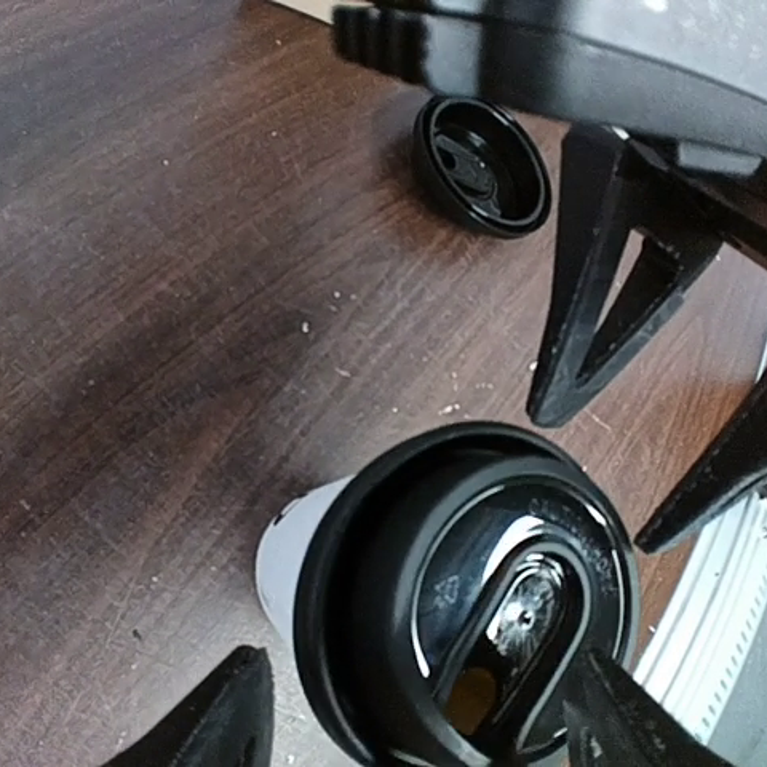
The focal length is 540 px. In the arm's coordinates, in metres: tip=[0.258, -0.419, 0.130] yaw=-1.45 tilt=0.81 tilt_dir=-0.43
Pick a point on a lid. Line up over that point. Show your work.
Lid: at (481, 168)
Going straight down, the gripper lands at: (421, 677)
Offset right in the picture: about 0.096 m
Offset up in the picture: about 0.221 m
Picture right, in the arm's axes = (cos(yaw), sin(yaw)) = (cos(-1.45), sin(-1.45)) = (0.121, -0.993)
Picture up, in the arm's axes = (-sin(yaw), cos(yaw)) = (0.993, 0.121)
Move = offset right * picture right + offset up * picture up = 0.096 * (0.121, -0.993) + 0.221 * (0.993, 0.121) = (0.231, -0.069) m
Goal = tip + move = (0.258, -0.419) + (0.231, -0.069) = (0.489, -0.488) m
Distance to move = sqrt(0.231^2 + (-0.069)^2) = 0.241 m
Lined up to begin with (within 0.02 m)? 0.241 >= 0.02, so no
